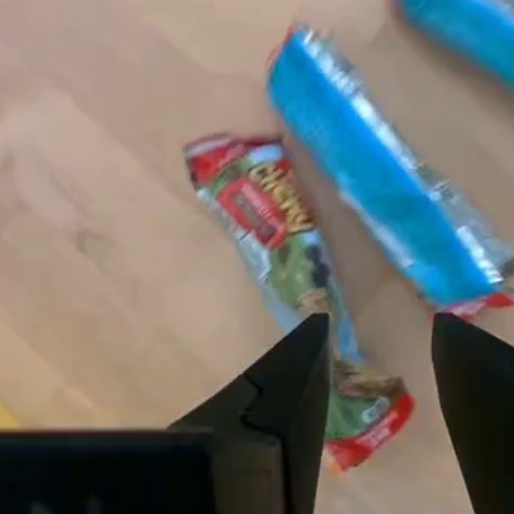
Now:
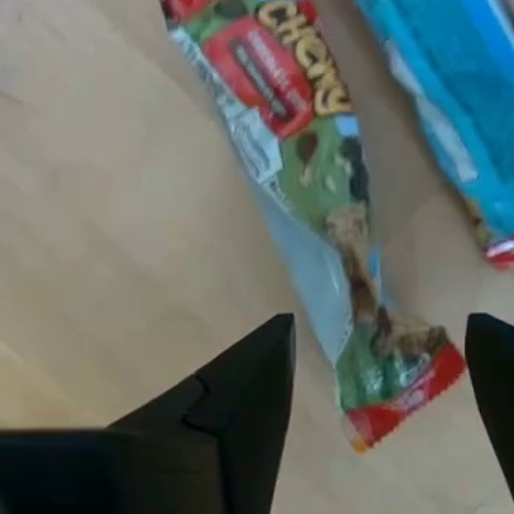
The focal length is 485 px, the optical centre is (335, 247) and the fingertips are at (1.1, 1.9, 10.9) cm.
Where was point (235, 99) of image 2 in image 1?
[239, 227]
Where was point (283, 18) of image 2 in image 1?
[265, 175]
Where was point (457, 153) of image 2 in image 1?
[398, 249]
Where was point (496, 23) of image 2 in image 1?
[395, 162]
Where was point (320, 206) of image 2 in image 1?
[294, 293]
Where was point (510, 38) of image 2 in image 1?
[408, 172]
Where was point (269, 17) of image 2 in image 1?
[256, 175]
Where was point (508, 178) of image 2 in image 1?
[432, 262]
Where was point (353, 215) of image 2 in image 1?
[314, 297]
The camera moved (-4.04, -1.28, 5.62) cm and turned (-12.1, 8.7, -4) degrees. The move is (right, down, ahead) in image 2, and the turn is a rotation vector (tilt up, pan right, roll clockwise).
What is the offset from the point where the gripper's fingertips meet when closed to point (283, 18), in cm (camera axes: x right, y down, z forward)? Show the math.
In image 1: (265, 175)
Lens distortion: small
With the camera's turn undone = (265, 175) rotated by (12.1, -8.7, 4) degrees = (190, 52)
Shift in x = 190 - 283 = -93 px
Pixels from centre = 190 - 335 = -145 px
Depth = (focal length * move right - pixels from centre * move ahead) / shift = (485 * (-4.04) - (-145) * 5.62) / (-93) = (-1959.4 - (-814.9)) / (-93) = -1144.5 / (-93) = 12.3 cm
Right of the camera = (x - centre x) * depth / focal length = (283 - 335) * 12.3 / 485 = -1.3 cm
Down from the camera = (y - centre y) * depth / focal length = (18 - 247) * 12.3 / 485 = -5.8 cm
Offset = (right, down, depth) - fingertips = (-1.3, -5.8, 12.3) - (1.1, 1.9, 10.9) = (-2.4, -7.7, 1.4) cm
Between the fingers? no
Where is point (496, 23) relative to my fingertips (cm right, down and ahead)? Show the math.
In image 1: (395, 162)
Lens distortion: small
With the camera's turn undone = (395, 162) rotated by (12.1, -8.7, 4) degrees = (332, 54)
Shift in x = 332 - 496 = -164 px
Pixels from centre = 332 - 335 = -3 px
Depth = (focal length * move right - pixels from centre * move ahead) / shift = (485 * (-4.04) - (-3) * 5.62) / (-164) = (-1959.4 - (-16.86)) / (-164) = -1942.54 / (-164) = 11.8 cm
Right of the camera = (x - centre x) * depth / focal length = (496 - 335) * 11.8 / 485 = 3.9 cm
Down from the camera = (y - centre y) * depth / focal length = (23 - 247) * 11.8 / 485 = -5.4 cm
Offset = (right, down, depth) - fingertips = (3.9, -5.4, 11.8) - (1.1, 1.9, 10.9) = (2.8, -7.3, 0.9) cm
Between the fingers? no
